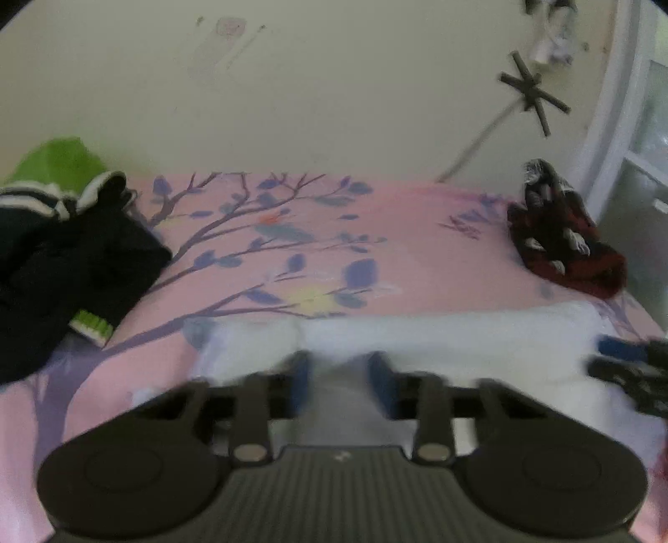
distance from camera to the spot at pixel (x=313, y=237)? Use centimetres. 31.0 cm
What distance separates the spot at pixel (x=182, y=474) from the camera? Use centimetres. 4.9 cm
What's the camera depth reading for the spot at pixel (x=324, y=64)? Use centimetres. 32.4 cm
Need depth of the spot at pixel (x=314, y=115) from the camera. Use centimetres. 37.1 cm
Is the camera closer to the spot at pixel (x=333, y=40) than to the spot at pixel (x=181, y=490)? Write 1 for yes and 0 for no. 0
How far apart, point to point, are the spot at pixel (x=314, y=115) and the spot at pixel (x=182, y=474)? Use centimetres. 42.0 cm
How far into the scene is the spot at pixel (x=79, y=221), counting from the camera? Use centimetres. 18.6 cm
